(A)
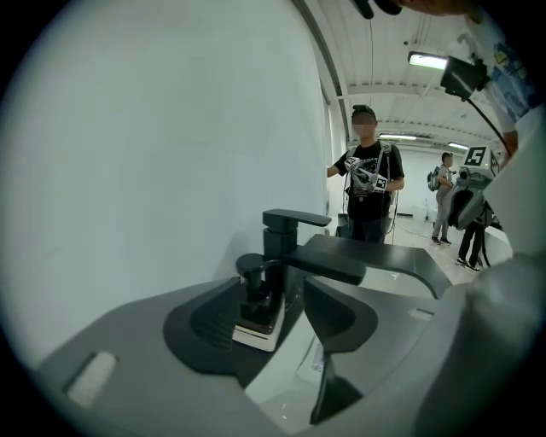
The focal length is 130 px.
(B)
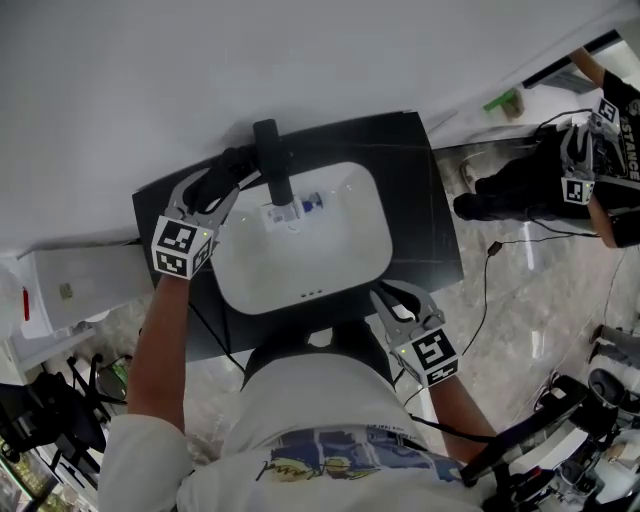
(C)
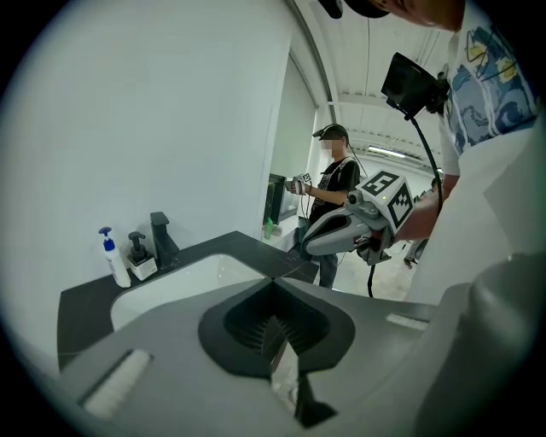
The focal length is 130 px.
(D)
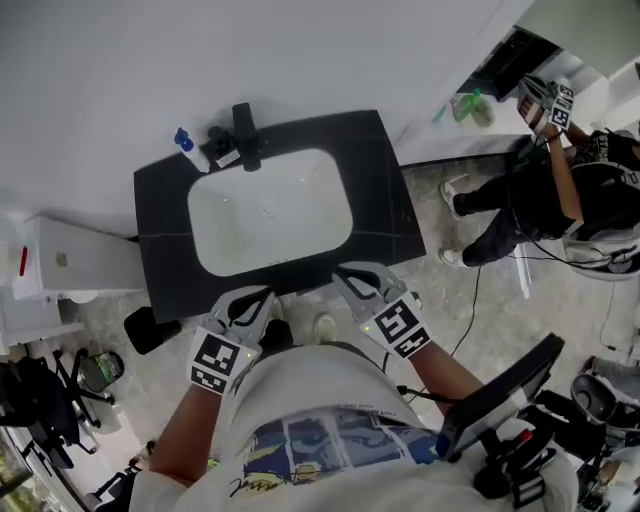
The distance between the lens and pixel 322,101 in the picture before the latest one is 165 centimeters.
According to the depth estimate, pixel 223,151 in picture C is 51 centimeters from the camera.
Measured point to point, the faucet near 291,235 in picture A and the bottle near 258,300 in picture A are 10 centimeters apart.
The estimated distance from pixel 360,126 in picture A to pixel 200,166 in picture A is 96 centimeters.
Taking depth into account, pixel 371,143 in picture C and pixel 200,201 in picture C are 450 centimeters apart.
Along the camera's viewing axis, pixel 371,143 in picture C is 292 centimeters out.
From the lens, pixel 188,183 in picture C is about 41 centimeters away.
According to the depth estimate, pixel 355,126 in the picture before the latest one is 257 centimeters from the camera.
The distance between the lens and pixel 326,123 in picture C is 202 centimeters.
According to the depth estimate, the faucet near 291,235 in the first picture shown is 18 centimeters from the camera.
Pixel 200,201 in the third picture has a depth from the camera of 48 centimeters.
